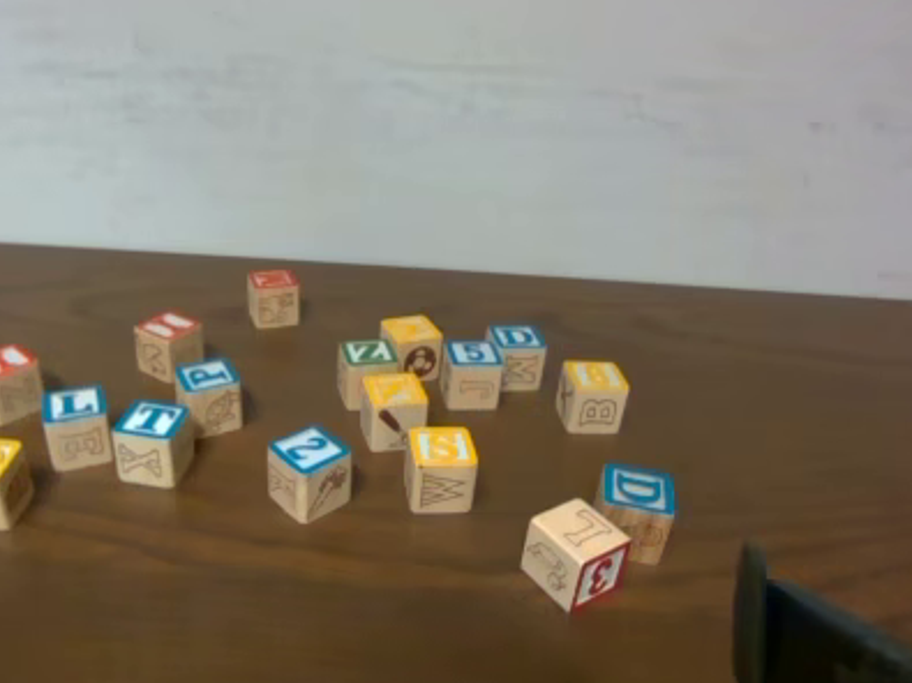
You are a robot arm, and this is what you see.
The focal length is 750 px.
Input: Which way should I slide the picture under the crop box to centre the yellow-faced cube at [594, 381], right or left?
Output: Left
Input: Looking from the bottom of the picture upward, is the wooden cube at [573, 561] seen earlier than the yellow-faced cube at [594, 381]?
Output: Yes
